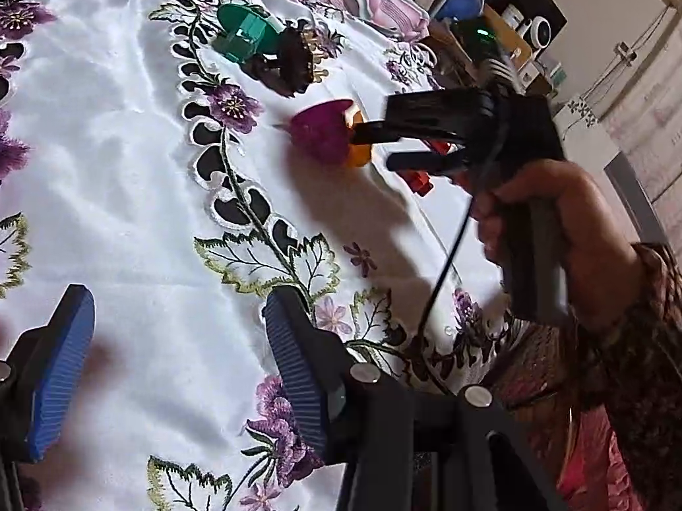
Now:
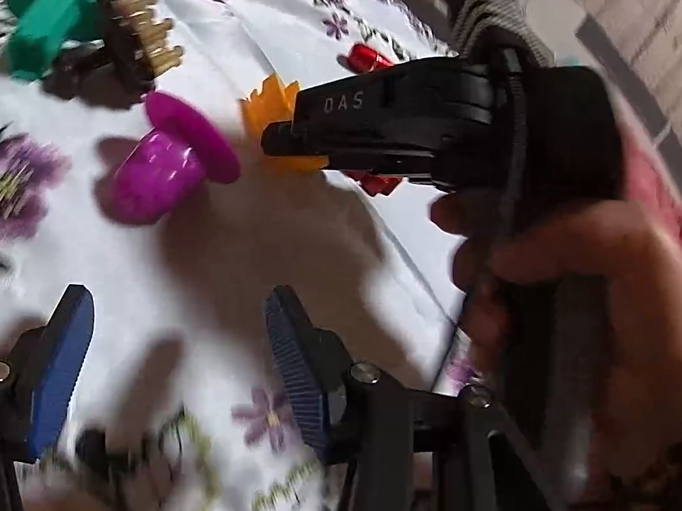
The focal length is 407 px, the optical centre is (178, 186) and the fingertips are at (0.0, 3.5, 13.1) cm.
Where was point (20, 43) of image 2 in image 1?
[238, 37]
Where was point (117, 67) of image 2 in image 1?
[283, 72]
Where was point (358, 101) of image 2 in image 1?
[428, 102]
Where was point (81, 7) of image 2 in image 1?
[269, 30]
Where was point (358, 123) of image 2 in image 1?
[426, 116]
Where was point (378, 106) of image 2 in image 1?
[439, 105]
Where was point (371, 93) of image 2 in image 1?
[431, 102]
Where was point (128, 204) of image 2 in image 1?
[305, 137]
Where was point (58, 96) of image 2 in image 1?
[250, 76]
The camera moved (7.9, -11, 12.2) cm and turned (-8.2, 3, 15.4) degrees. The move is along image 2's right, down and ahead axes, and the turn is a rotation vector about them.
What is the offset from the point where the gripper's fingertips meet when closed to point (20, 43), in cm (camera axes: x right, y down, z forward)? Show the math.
In image 1: (238, 37)
Lens distortion: too large to triangulate
Depth by eye: about 19.8 cm
Right of the camera: about -8.6 cm
Down from the camera: about -7.7 cm
From the fingertips = (right, down, depth) - fingertips = (-8.6, -7.7, 19.8) - (0.0, 3.5, 13.1) = (-8.6, -11.2, 6.7) cm
If I closed now, would that point be between the fingertips? no
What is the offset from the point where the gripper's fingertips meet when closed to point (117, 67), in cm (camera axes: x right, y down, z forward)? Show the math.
In image 1: (283, 72)
Lens distortion: too large to triangulate
Depth by eye: about 21.3 cm
Right of the camera: about -3.4 cm
Down from the camera: about -6.5 cm
From the fingertips = (right, down, depth) - fingertips = (-3.4, -6.5, 21.3) - (0.0, 3.5, 13.1) = (-3.4, -10.0, 8.2) cm
If I closed now, would that point be between the fingertips? no
